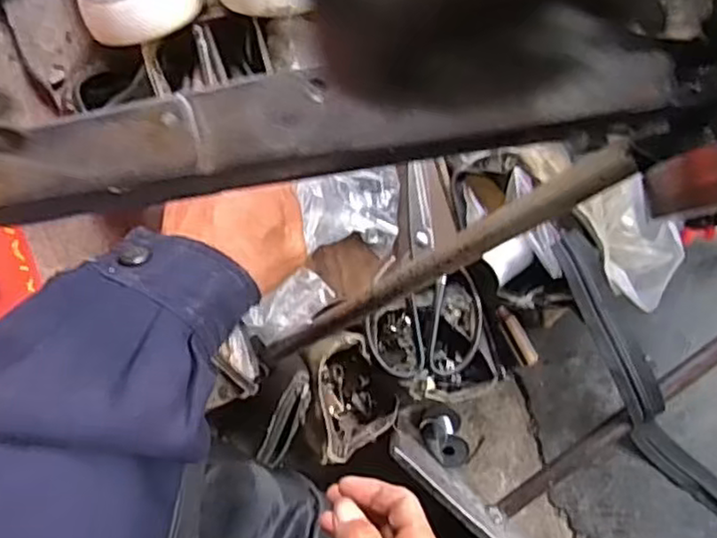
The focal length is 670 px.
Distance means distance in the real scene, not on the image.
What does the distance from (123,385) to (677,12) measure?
0.283m

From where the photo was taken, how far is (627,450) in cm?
60.7

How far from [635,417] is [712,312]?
168 millimetres

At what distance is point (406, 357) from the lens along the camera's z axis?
56.1 cm

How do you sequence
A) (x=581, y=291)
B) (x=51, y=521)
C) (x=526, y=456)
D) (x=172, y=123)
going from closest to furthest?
(x=172, y=123), (x=51, y=521), (x=581, y=291), (x=526, y=456)

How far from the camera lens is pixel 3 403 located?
30.0 centimetres

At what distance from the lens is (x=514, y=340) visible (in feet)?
1.971

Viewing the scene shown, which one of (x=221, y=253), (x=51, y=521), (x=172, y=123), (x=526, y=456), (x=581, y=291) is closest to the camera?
(x=172, y=123)

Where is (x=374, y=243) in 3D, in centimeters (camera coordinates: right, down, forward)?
(1.5, -1.7, 53.0)

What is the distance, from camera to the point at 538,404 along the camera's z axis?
0.618 metres

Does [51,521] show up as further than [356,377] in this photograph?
No

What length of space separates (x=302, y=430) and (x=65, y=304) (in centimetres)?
24.0

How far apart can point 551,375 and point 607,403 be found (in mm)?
62

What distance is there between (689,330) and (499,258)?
0.769 ft

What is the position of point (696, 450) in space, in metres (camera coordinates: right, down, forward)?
(0.329, 0.176, 0.608)

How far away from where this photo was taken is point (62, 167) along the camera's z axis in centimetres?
17.7

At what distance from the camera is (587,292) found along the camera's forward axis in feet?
1.659

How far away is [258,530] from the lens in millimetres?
505

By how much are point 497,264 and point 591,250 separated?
0.072 m

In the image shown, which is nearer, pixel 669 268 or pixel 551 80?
pixel 551 80

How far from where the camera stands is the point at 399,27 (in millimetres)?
186

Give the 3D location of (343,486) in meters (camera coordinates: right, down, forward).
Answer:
(-0.009, 0.141, 0.420)

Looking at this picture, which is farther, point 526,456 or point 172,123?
point 526,456
